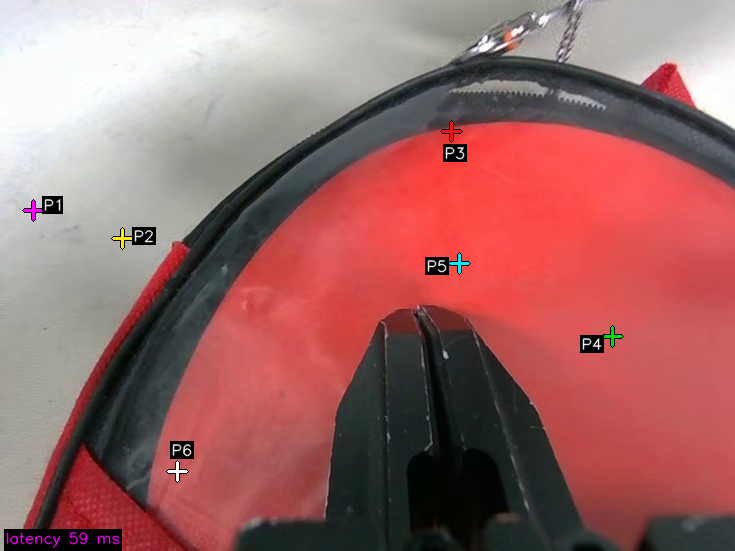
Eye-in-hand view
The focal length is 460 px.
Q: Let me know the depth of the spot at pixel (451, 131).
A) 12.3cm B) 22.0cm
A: A) 12.3cm
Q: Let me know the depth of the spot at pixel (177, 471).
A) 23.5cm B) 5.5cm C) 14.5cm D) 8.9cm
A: D) 8.9cm
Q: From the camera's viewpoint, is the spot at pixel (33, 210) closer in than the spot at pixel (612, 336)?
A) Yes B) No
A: B) No
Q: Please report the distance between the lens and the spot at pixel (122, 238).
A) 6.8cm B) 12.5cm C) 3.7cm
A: B) 12.5cm
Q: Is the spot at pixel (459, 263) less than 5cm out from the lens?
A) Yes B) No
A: B) No
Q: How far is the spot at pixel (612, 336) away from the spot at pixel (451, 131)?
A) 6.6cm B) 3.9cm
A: A) 6.6cm
